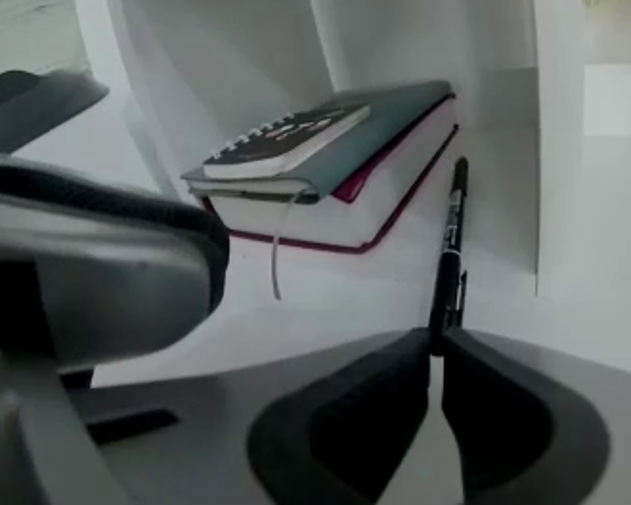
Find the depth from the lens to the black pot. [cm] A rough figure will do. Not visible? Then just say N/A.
N/A
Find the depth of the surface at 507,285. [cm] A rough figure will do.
12
